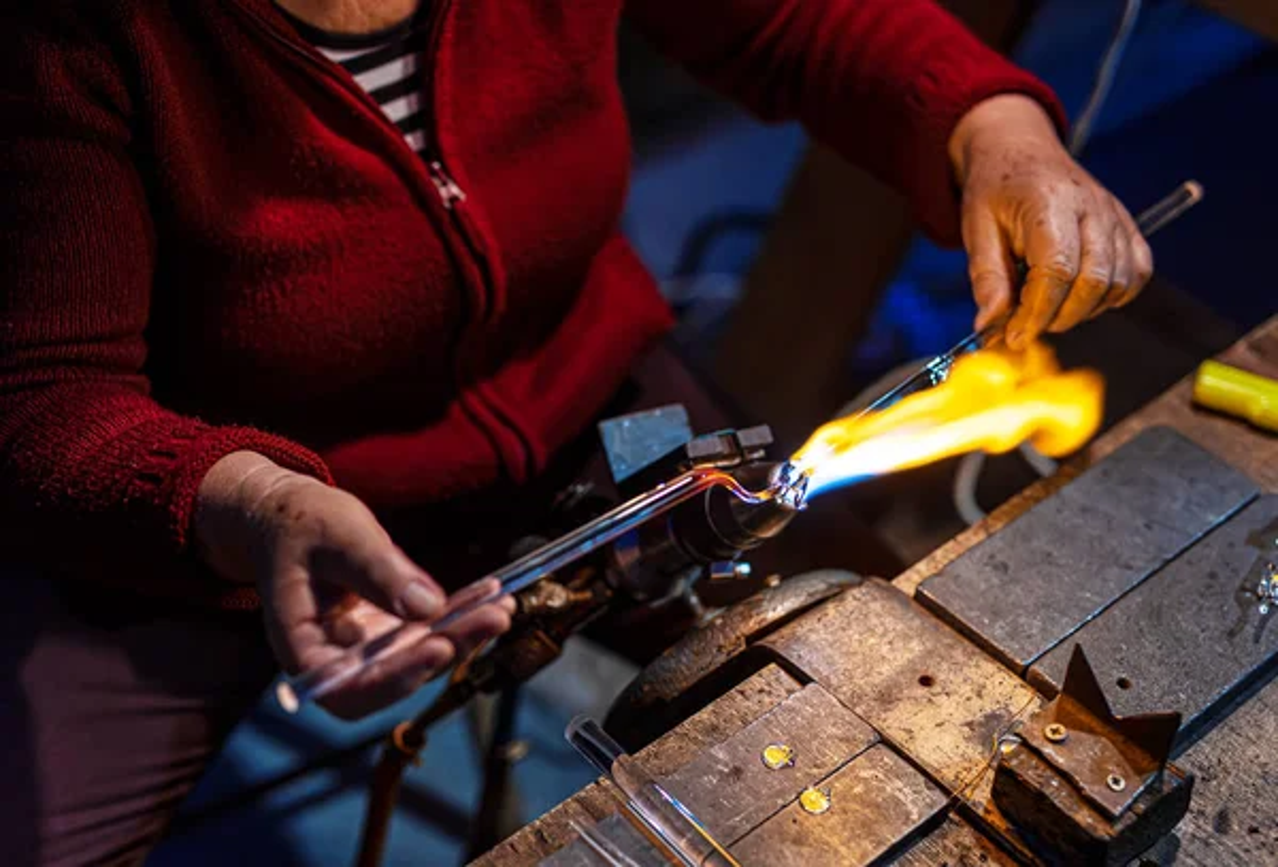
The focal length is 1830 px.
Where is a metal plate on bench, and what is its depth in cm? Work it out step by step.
Pixel: (1087, 548)
Opposite edges: (955, 625), (1223, 463)
Size in the image = √((1223 − 955)² + (625 − 463)²) = 313 px
Physical size ≈ 18.0 cm
Depth = focal length × physical size ÷ size in the image = 1830 × 18.0 ÷ 313 = 105.2 cm
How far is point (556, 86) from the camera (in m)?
1.160
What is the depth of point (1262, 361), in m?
1.199
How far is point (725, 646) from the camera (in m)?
1.012
